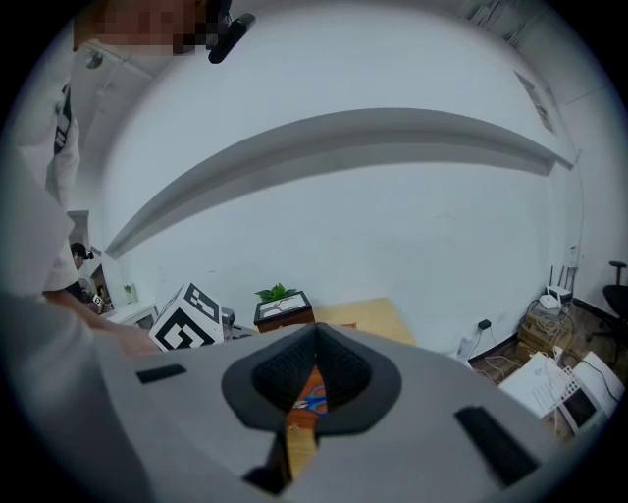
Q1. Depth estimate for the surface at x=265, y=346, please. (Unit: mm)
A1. About 67 mm from the camera.

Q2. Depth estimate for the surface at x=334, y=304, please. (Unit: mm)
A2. About 683 mm from the camera.

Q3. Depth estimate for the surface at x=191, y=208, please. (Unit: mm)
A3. About 714 mm from the camera.

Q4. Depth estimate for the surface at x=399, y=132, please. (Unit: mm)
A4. About 510 mm from the camera.

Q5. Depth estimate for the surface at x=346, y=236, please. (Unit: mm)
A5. About 623 mm from the camera.

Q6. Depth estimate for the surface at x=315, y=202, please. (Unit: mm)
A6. About 618 mm from the camera.

